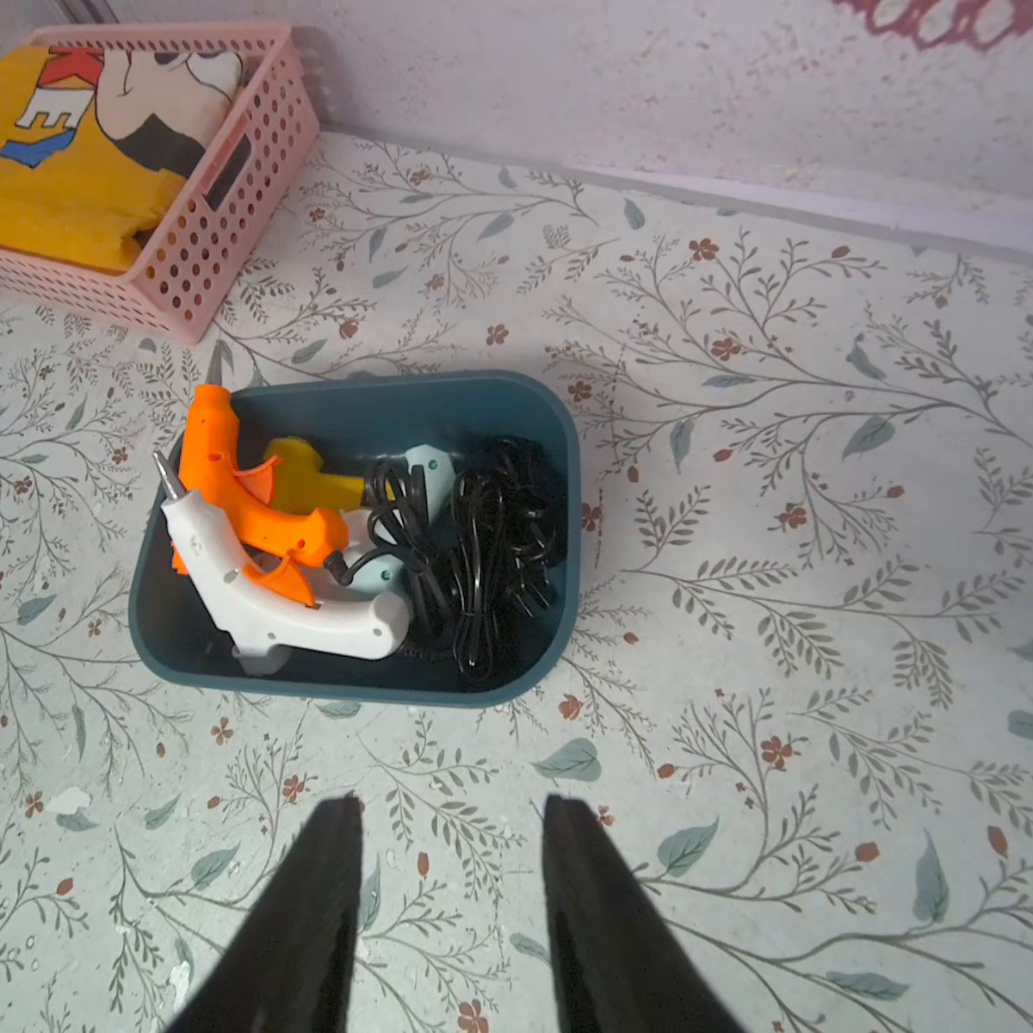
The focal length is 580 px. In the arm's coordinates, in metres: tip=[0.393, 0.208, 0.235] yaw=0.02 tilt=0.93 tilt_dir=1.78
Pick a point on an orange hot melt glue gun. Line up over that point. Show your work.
Orange hot melt glue gun: at (210, 465)
Going straight down, the gripper lands at: (563, 814)
Error right in the image ≈ -0.169 m
Error up in the image ≈ 0.157 m
Image right, in the arm's axes = (cos(yaw), sin(yaw)) = (cos(0.02), sin(0.02)) = (1.000, 0.020)
Image up, in the arm's axes = (-sin(yaw), cos(yaw)) = (-0.020, 1.000)
Move = error right · image right + error up · image up = -0.169 · (1.000, 0.020) + 0.157 · (-0.020, 1.000) = (-0.172, 0.154) m
Goal = tip + move = (0.393, 0.208) + (-0.172, 0.154) = (0.221, 0.362) m
Length of the move = √((-0.172)² + 0.154²) = 0.231 m
Lined up to begin with (within 0.02 m)? 0.231 ≥ 0.02, so no
